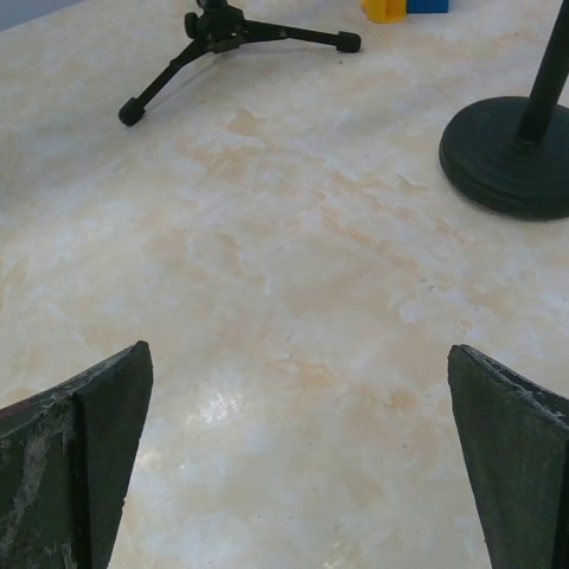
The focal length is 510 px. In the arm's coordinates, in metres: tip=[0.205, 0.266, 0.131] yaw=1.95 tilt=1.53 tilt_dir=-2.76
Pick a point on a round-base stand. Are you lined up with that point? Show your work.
Round-base stand: pixel (531, 180)
Spot straight below the gripper: (328, 486)
Error right in the image ≈ 0.133 m
Error up in the image ≈ 0.174 m
Image right, in the arm's axes = (cos(yaw), sin(yaw)) = (cos(1.95), sin(1.95)) = (-0.370, 0.929)
Image up, in the arm's axes = (-sin(yaw), cos(yaw)) = (-0.929, -0.370)
Move = error right · image right + error up · image up = 0.133 · (-0.370, 0.929) + 0.174 · (-0.929, -0.370) = (-0.211, 0.059) m
Target = tip + move = (0.205, 0.266) + (-0.211, 0.059) = (-0.006, 0.325) m
Distance to move = √((-0.211)² + 0.059²) = 0.219 m
Lined up (within 0.02 m)? 0.219 ≥ 0.02, so no
